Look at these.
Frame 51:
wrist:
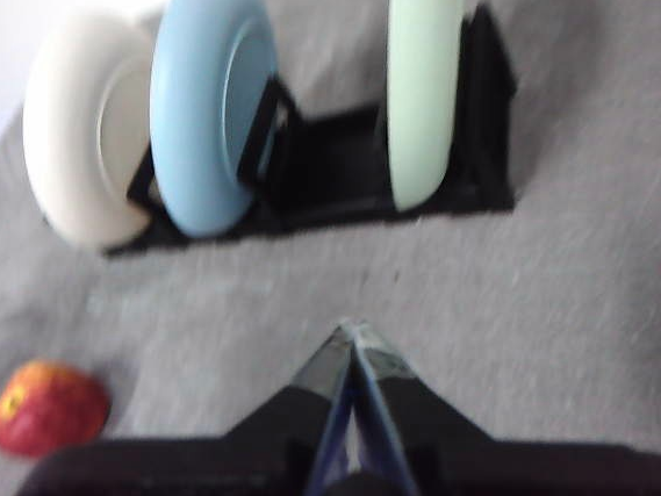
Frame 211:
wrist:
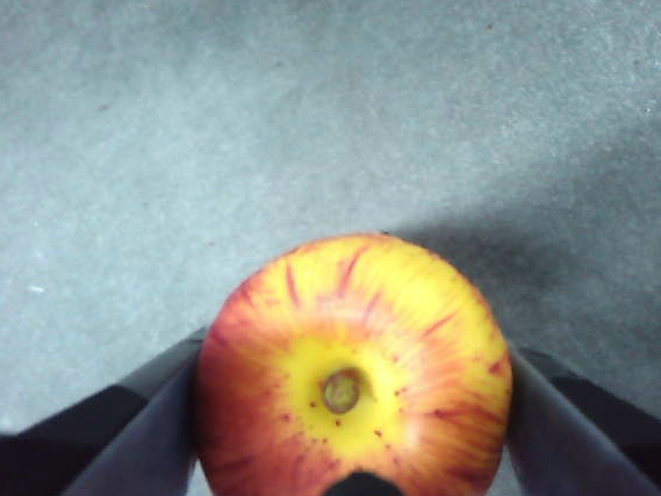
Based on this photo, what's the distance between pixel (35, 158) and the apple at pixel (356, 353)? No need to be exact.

14 cm

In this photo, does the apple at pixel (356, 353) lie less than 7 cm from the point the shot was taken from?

Nope

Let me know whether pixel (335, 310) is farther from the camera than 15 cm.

Nope

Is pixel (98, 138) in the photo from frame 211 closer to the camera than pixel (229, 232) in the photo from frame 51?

Yep

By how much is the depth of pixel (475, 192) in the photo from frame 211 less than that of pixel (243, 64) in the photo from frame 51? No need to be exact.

20 cm

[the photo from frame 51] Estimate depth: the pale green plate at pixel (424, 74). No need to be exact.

23 cm

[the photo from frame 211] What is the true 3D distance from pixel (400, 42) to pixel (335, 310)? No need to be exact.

10 cm

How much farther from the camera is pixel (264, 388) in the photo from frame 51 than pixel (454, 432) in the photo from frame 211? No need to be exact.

27 cm

